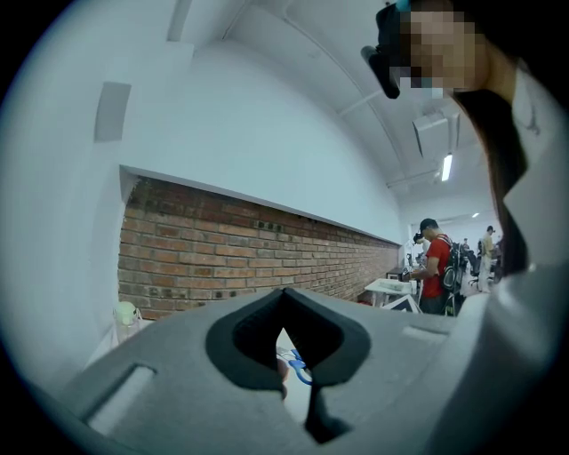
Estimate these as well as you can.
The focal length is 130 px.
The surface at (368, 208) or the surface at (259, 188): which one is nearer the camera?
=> The surface at (259, 188) is the nearer one.
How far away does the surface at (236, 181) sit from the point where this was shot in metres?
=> The depth is 0.612 m.
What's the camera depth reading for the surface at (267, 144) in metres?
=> That's 0.745 m.
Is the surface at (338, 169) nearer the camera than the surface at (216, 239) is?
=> No.
